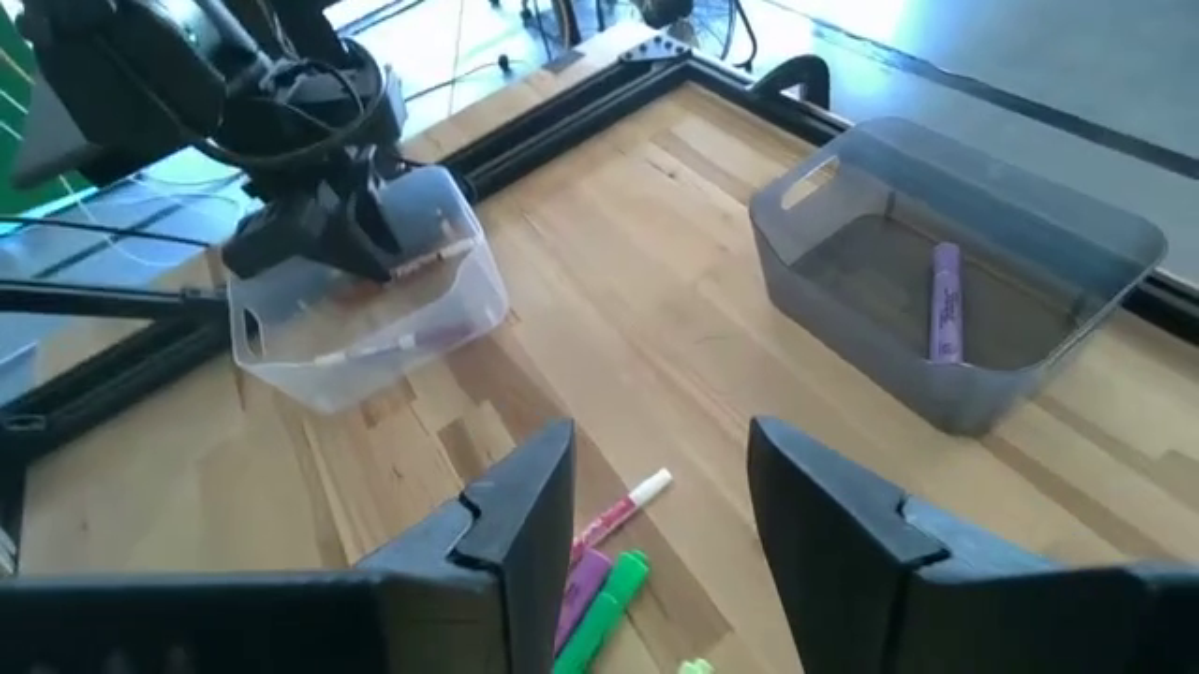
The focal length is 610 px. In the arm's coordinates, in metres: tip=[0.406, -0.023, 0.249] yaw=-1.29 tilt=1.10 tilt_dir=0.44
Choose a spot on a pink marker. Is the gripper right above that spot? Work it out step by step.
Pink marker: pixel (619, 515)
Spot straight below the gripper: below the image
Gap right in the image ≈ -0.078 m
Gap up in the image ≈ 0.105 m
Image right, in the arm's axes = (cos(yaw), sin(yaw)) = (cos(-1.29), sin(-1.29)) = (0.277, -0.961)
Image up, in the arm's axes = (-sin(yaw), cos(yaw)) = (0.961, 0.277)
Move = gap right * image right + gap up * image up = -0.078 * (0.277, -0.961) + 0.105 * (0.961, 0.277) = (0.079, 0.104) m
Goal = tip + move = (0.406, -0.023) + (0.079, 0.104) = (0.485, 0.081) m
Distance to move = sqrt(0.079^2 + 0.104^2) = 0.131 m
Lined up (within 0.02 m)? 0.131 >= 0.02, so no
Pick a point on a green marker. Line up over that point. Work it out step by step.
Green marker: pixel (604, 598)
Spot straight below the gripper: below the image
Gap right in the image ≈ -0.084 m
Gap up in the image ≈ 0.054 m
Image right, in the arm's axes = (cos(yaw), sin(yaw)) = (cos(-1.29), sin(-1.29)) = (0.277, -0.961)
Image up, in the arm's axes = (-sin(yaw), cos(yaw)) = (0.961, 0.277)
Move = gap right * image right + gap up * image up = -0.084 * (0.277, -0.961) + 0.054 * (0.961, 0.277) = (0.029, 0.096) m
Goal = tip + move = (0.406, -0.023) + (0.029, 0.096) = (0.435, 0.073) m
Distance to move = sqrt(0.029^2 + 0.096^2) = 0.100 m
Already lined up (within 0.02 m)? 0.100 >= 0.02, so no
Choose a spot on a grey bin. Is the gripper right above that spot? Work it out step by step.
Grey bin: pixel (1048, 223)
Spot straight below the gripper: below the image
Gap right in the image ≈ 0.207 m
Gap up in the image ≈ 0.243 m
Image right, in the arm's axes = (cos(yaw), sin(yaw)) = (cos(-1.29), sin(-1.29)) = (0.277, -0.961)
Image up, in the arm's axes = (-sin(yaw), cos(yaw)) = (0.961, 0.277)
Move = gap right * image right + gap up * image up = 0.207 * (0.277, -0.961) + 0.243 * (0.961, 0.277) = (0.291, -0.132) m
Goal = tip + move = (0.406, -0.023) + (0.291, -0.132) = (0.697, -0.155) m
Distance to move = sqrt(0.291^2 + (-0.132)^2) = 0.320 m
Lined up (within 0.02 m)? 0.320 >= 0.02, so no
